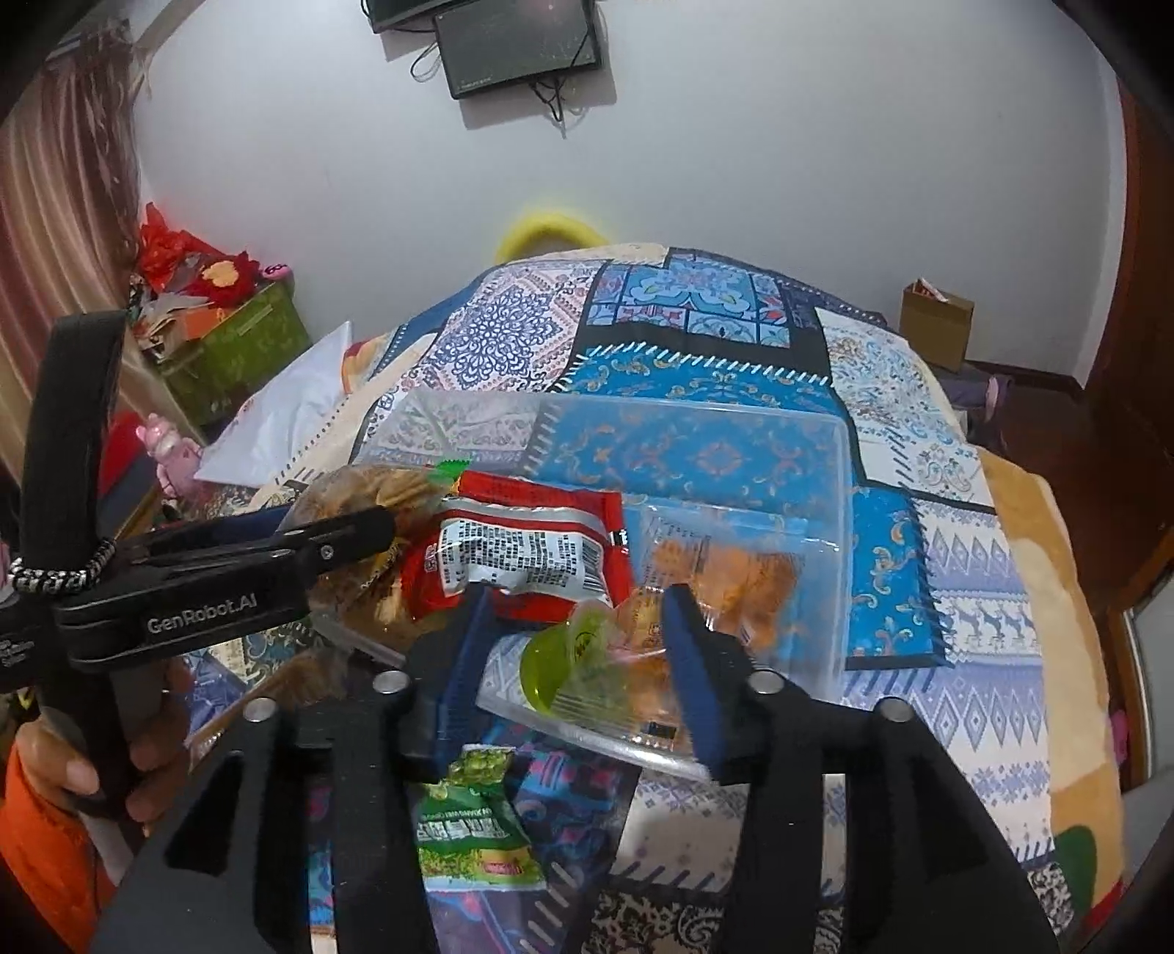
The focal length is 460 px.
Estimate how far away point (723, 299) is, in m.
0.39
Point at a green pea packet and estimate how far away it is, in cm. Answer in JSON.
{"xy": [470, 839], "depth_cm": 13.8}
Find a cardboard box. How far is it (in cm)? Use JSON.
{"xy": [935, 329], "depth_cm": 80.7}
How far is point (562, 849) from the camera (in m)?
0.14
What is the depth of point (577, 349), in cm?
38.9
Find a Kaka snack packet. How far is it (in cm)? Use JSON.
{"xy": [552, 548], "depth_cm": 21.0}
